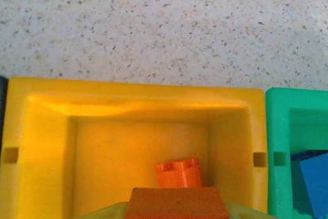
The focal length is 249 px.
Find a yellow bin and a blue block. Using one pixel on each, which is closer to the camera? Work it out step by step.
Yellow bin: pixel (39, 162), depth ~ 12.1 cm
Blue block: pixel (323, 182), depth ~ 16.6 cm
Depths: 12.1 < 16.6
Closer to the camera: yellow bin
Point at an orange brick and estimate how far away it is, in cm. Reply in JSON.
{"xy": [176, 217], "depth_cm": 7.4}
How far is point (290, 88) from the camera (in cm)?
12.3
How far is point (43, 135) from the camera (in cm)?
12.4
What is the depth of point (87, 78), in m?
0.190
